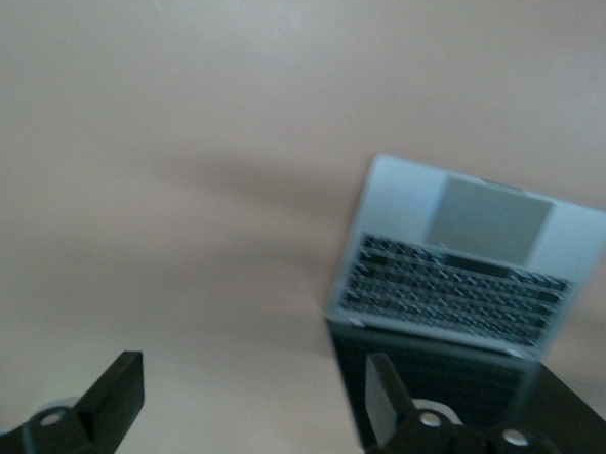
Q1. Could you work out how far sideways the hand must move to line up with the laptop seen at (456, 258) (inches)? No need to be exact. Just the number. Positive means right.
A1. 9

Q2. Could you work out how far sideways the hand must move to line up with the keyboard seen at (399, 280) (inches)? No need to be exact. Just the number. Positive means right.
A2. 6

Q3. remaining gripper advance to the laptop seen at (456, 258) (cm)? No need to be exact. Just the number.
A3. 30

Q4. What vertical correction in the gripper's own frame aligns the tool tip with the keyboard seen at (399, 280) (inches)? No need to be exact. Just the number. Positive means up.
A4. -2

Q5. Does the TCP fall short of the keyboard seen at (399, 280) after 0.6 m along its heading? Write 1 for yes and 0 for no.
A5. 0

